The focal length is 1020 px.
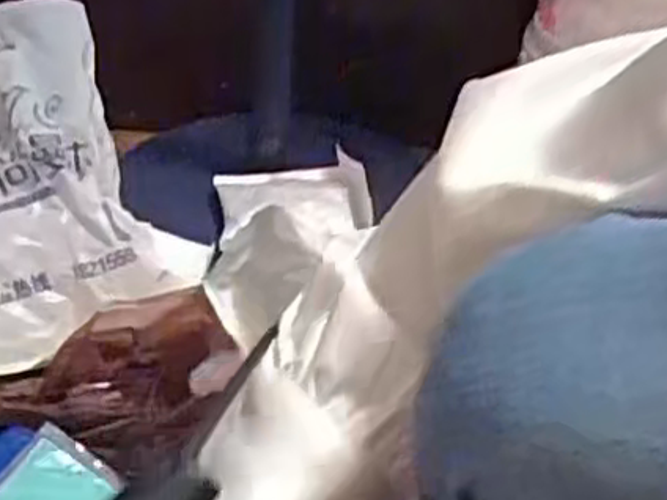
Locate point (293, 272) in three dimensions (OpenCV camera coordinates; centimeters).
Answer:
(-2.5, 1.4, 62.3)

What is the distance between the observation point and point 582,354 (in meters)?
0.26

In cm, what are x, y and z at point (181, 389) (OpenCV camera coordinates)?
(-10.8, 9.9, 71.9)

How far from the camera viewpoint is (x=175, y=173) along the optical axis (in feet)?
3.54

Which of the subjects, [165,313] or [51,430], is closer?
[51,430]

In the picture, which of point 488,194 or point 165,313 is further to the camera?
point 165,313

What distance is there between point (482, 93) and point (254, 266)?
270mm

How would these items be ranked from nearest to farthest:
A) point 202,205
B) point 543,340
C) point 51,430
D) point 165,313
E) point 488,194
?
point 543,340
point 488,194
point 51,430
point 165,313
point 202,205

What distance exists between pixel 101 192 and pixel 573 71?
0.56m

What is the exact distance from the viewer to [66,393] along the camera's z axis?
0.70 metres

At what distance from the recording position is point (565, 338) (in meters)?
0.27

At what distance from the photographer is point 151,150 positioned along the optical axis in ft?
3.44

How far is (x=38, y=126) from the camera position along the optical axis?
824 mm

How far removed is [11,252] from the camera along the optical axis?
2.605 ft

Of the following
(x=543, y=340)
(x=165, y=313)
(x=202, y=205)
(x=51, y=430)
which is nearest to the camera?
(x=543, y=340)

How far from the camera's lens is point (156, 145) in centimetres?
105.2

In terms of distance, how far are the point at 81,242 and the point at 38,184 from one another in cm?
5.8

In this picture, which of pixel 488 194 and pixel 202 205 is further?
pixel 202 205

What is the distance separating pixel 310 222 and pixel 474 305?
0.70 meters

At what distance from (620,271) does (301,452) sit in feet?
0.45

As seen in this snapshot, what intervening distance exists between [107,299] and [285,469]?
487 millimetres

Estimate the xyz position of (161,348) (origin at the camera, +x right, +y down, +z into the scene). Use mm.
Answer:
(-125, 71, 737)

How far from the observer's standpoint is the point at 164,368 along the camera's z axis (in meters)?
0.73
